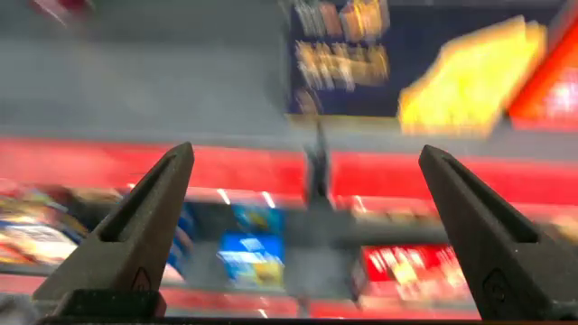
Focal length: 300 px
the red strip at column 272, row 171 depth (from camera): 230mm.
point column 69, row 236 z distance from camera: 494mm.
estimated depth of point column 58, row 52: 314mm.
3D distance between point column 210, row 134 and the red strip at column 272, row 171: 57mm.
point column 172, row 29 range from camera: 346mm.
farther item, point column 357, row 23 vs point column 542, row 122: Point column 542, row 122.
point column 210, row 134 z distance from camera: 234mm.
